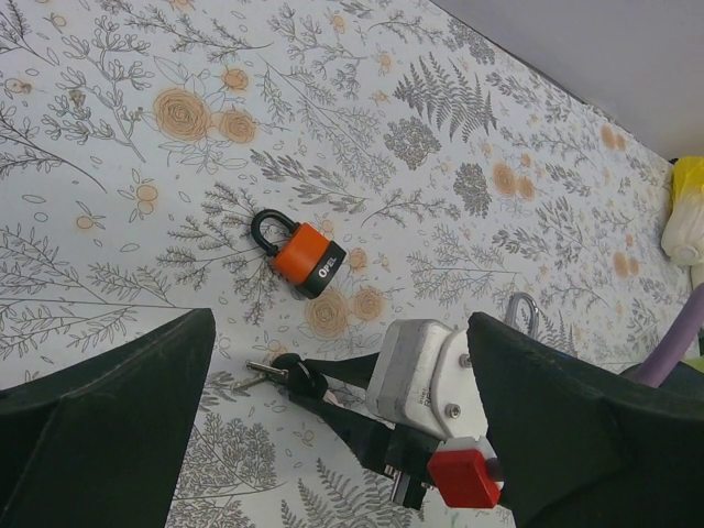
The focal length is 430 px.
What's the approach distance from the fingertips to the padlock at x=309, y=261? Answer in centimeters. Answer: 12.5
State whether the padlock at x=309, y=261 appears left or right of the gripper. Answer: left
